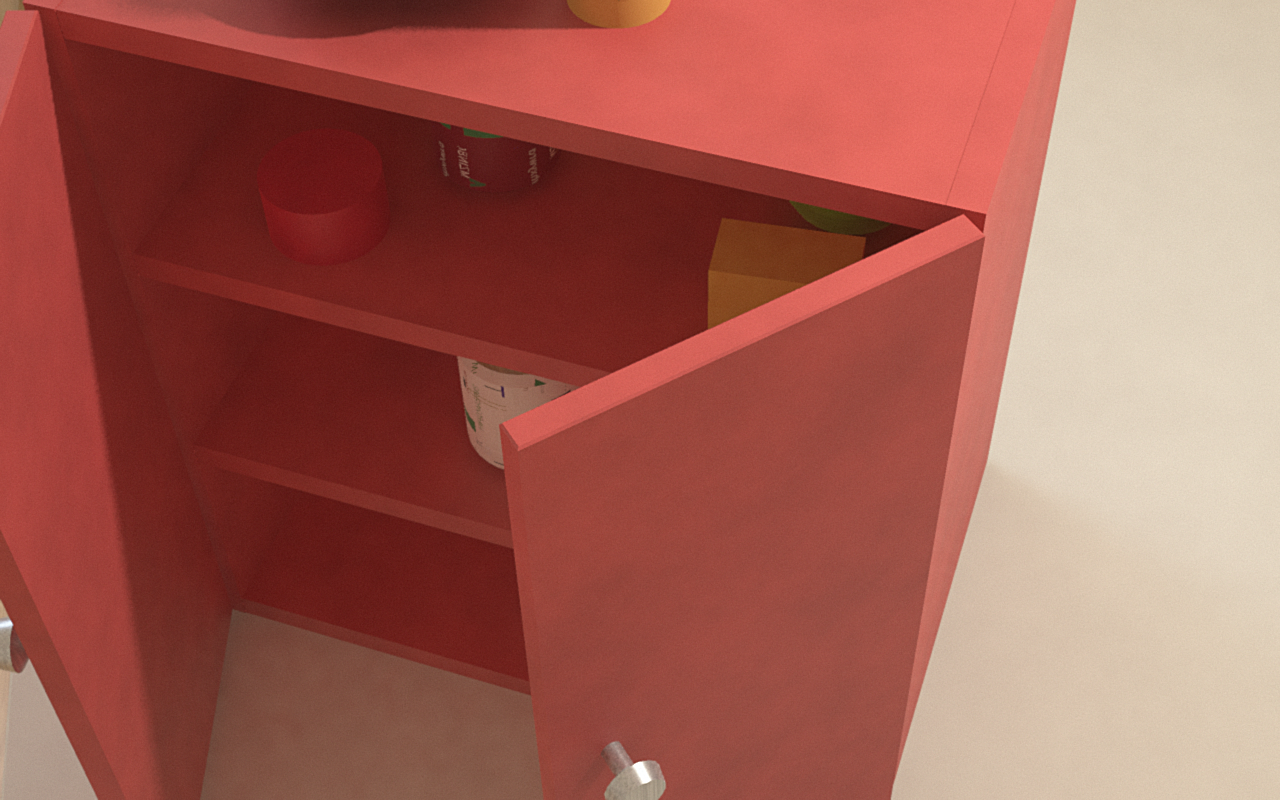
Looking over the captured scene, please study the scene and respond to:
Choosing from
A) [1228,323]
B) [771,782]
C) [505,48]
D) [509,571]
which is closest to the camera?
[505,48]

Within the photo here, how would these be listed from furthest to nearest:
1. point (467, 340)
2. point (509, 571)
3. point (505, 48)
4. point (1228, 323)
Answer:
1. point (1228, 323)
2. point (509, 571)
3. point (467, 340)
4. point (505, 48)

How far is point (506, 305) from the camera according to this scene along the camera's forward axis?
3.005 ft

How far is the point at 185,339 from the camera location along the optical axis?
40.12 inches

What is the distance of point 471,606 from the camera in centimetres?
116.6

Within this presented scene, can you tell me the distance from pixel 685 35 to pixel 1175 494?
57.2 centimetres

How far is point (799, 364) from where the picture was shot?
0.724m

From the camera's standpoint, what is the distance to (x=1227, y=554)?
119.9cm

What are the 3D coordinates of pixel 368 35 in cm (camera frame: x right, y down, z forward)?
(-11.5, -15.4, 81.3)

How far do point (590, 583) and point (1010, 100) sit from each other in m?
0.258

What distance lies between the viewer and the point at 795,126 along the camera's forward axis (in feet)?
2.529

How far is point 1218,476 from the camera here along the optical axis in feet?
4.062

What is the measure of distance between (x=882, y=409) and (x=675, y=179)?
9.32 inches

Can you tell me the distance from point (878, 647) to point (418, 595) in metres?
0.349

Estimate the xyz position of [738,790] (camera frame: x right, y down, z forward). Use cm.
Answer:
(4.9, 19.4, 95.6)

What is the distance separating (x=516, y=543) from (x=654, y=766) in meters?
0.164

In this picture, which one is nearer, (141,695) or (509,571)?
(141,695)

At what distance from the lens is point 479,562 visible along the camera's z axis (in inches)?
46.72

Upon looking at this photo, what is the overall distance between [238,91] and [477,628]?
352 millimetres

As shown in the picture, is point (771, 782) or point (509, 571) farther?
point (509, 571)

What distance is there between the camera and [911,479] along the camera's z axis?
0.831 meters

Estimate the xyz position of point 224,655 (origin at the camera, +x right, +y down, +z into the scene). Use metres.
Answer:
(-0.251, 0.154, 1.161)

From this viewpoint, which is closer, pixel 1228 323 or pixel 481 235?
pixel 481 235
